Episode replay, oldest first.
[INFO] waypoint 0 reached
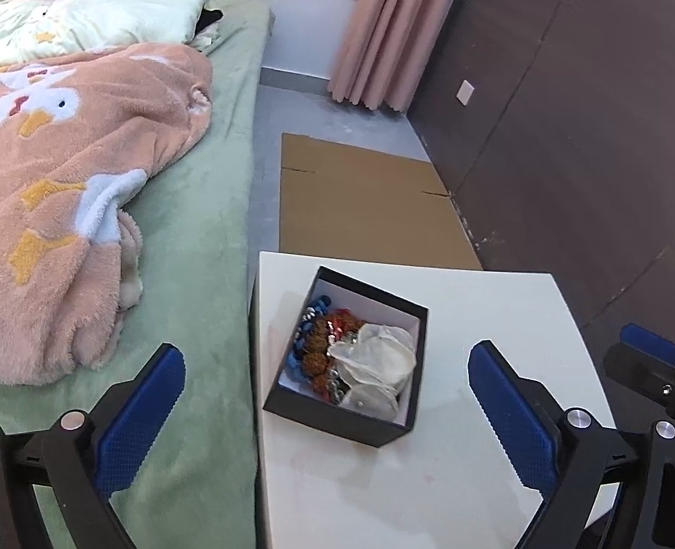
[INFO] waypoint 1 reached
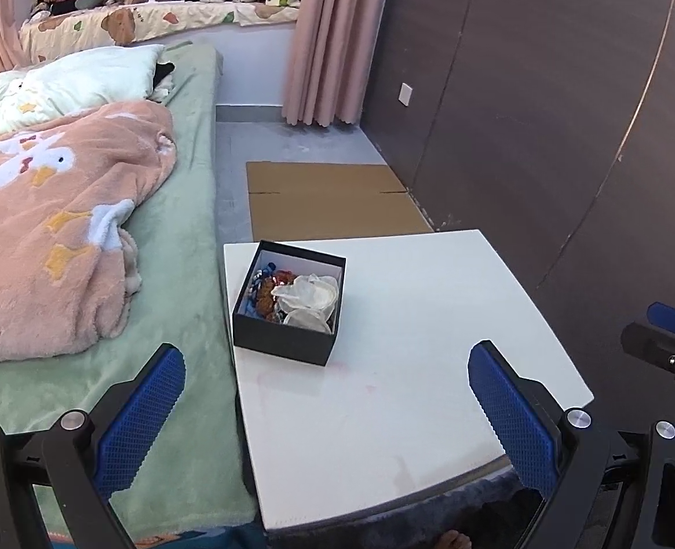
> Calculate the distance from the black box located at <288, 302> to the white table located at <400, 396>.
161 millimetres
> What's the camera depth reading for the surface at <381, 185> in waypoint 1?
1534 millimetres
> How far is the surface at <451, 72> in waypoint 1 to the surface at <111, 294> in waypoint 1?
1294 millimetres
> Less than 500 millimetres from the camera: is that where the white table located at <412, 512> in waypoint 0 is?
yep
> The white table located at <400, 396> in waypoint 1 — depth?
374 millimetres
